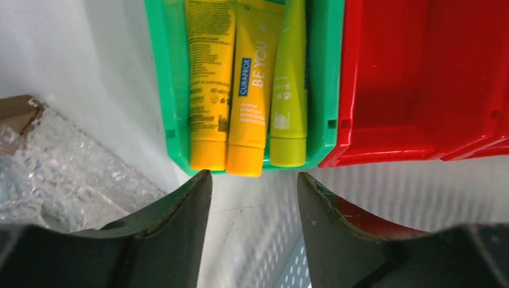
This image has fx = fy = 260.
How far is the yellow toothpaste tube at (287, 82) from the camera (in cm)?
19.5
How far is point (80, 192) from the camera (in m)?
0.271
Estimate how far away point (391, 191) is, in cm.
29.6
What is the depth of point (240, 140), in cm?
19.9
